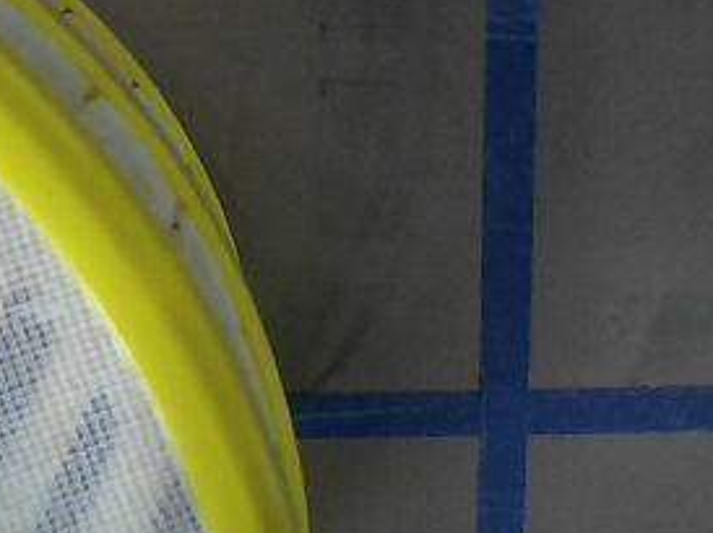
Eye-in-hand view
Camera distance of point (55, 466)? 14.5 cm.
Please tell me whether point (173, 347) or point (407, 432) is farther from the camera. Point (407, 432).
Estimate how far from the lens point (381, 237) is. 24.4 cm.
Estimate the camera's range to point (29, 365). 14.2 cm.
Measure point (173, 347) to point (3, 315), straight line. 4.2 cm.
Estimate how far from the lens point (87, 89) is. 12.5 cm.
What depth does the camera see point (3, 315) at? 14.1 cm.
